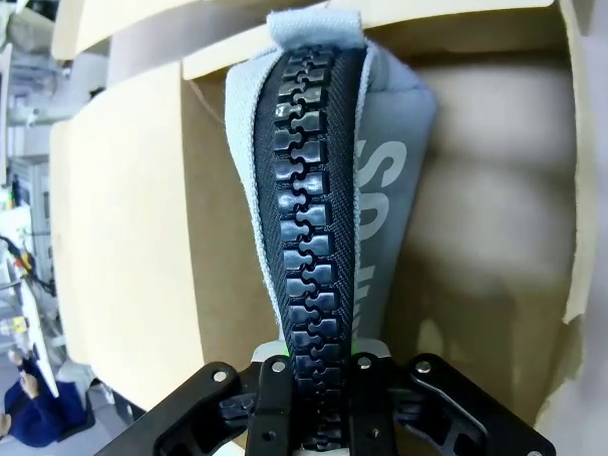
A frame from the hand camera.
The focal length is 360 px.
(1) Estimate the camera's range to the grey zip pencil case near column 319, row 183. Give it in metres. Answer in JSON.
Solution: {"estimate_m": 0.085}
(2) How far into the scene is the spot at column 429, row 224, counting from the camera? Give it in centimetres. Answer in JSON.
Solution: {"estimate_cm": 19.7}
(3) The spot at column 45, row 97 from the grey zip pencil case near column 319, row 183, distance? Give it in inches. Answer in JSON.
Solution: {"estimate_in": 150.5}
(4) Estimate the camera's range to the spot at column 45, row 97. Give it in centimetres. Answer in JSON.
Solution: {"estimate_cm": 272.9}
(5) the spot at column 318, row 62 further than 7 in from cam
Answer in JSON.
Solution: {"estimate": false}
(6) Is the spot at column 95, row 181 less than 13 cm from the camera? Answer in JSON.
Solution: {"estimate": false}
